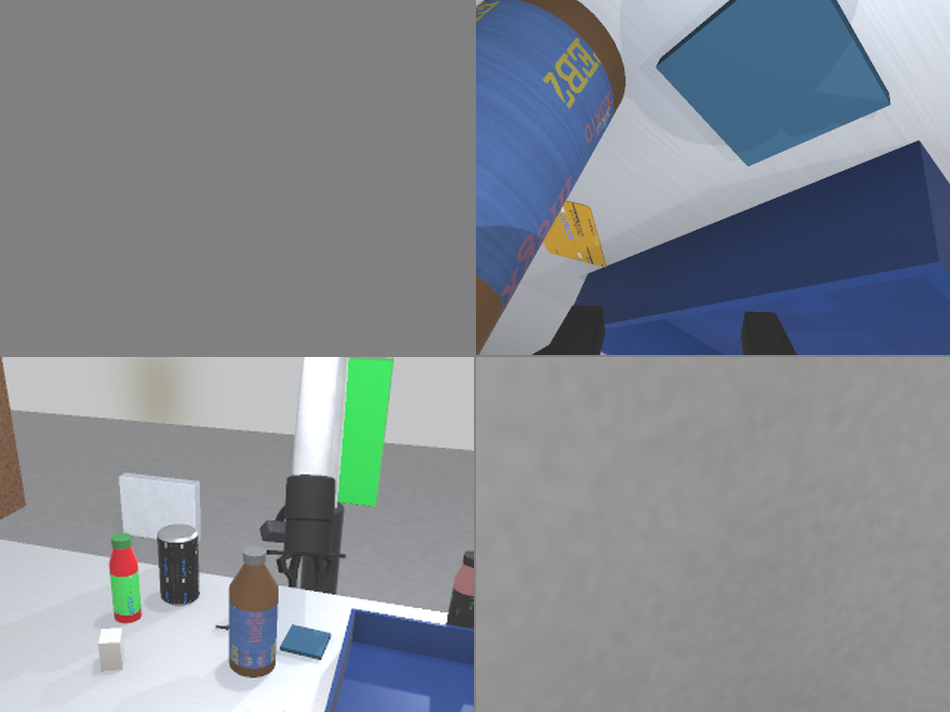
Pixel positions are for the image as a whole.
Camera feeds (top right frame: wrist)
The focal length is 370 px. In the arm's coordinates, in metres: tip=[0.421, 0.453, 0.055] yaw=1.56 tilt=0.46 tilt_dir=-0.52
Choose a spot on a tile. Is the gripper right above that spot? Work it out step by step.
Tile: at (777, 63)
Going straight down, the gripper lands at: (736, 96)
Error right in the picture ≈ 0.013 m
Error up in the picture ≈ 0.016 m
Picture right, in the arm's axes = (cos(yaw), sin(yaw)) = (cos(1.56), sin(1.56)) = (0.011, 1.000)
Picture up, in the arm's axes = (-sin(yaw), cos(yaw)) = (-1.000, 0.011)
Move = error right × picture right + error up × picture up = 0.013 × (0.011, 1.000) + 0.016 × (-1.000, 0.011) = (-0.016, 0.013) m
Target = tip + move = (0.421, 0.453) + (-0.016, 0.013) = (0.405, 0.466) m
Distance to move = √((-0.016)² + 0.013²) = 0.021 m
Lined up (within 0.02 m)? 0.021 ≥ 0.02, so no
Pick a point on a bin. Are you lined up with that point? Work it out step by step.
Bin: at (852, 326)
Going straight down, the gripper lands at: (736, 96)
Error right in the picture ≈ 0.115 m
Error up in the picture ≈ -0.184 m
Picture right, in the arm's axes = (cos(yaw), sin(yaw)) = (cos(1.56), sin(1.56)) = (0.011, 1.000)
Picture up, in the arm's axes = (-sin(yaw), cos(yaw)) = (-1.000, 0.011)
Move = error right × picture right + error up × picture up = 0.115 × (0.011, 1.000) + (-0.184) × (-1.000, 0.011) = (0.185, 0.113) m
Target = tip + move = (0.421, 0.453) + (0.185, 0.113) = (0.606, 0.566) m
Distance to move = √(0.185² + 0.113²) = 0.217 m
Lined up (within 0.02 m)? 0.217 ≥ 0.02, so no
